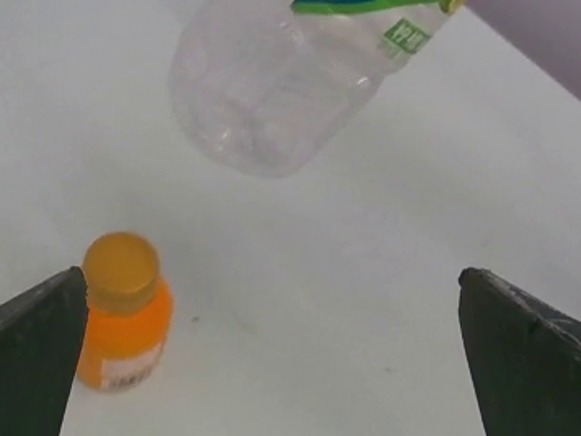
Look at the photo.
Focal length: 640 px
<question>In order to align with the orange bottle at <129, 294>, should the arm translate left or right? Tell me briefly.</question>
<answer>Should be left.</answer>
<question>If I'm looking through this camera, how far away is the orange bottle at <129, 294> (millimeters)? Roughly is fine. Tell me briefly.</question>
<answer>333 mm, roughly.</answer>
